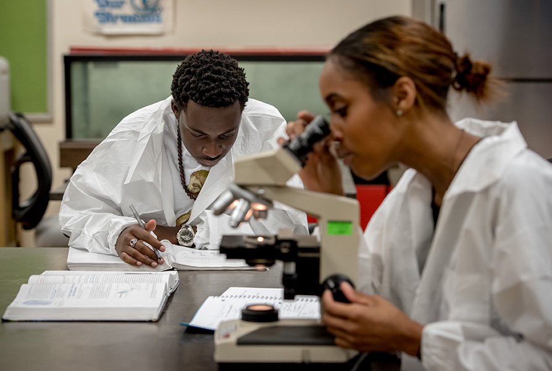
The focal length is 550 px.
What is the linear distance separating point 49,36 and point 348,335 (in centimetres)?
384

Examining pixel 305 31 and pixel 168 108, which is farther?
pixel 305 31

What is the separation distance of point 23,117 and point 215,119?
193 cm

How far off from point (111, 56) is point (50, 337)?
9.07 feet

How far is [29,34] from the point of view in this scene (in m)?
4.06

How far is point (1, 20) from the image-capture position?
404 centimetres

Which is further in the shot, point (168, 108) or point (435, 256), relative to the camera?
point (168, 108)

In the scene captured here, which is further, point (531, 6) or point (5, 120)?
point (5, 120)

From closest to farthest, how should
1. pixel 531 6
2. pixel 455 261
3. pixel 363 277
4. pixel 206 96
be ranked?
pixel 455 261 < pixel 363 277 < pixel 206 96 < pixel 531 6

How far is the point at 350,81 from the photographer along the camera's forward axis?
1.00m

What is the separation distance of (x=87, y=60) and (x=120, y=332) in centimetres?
281

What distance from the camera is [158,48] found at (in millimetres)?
4035

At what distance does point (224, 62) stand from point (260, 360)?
3.63 feet

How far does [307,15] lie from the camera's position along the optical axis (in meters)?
4.00

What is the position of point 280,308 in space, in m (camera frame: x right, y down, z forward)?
(0.01, 0.27, 1.21)

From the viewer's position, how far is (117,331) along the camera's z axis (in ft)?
3.63

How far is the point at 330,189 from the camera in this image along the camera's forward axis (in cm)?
116

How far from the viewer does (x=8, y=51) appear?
13.3 feet

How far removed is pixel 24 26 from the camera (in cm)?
404

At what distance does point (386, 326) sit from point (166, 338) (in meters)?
0.43

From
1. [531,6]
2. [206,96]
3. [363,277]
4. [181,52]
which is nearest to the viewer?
[363,277]

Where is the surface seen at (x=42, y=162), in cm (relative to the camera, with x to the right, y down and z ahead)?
(-129, -12, 300)

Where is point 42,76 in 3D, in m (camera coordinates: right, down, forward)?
(-1.76, -0.82, 4.11)
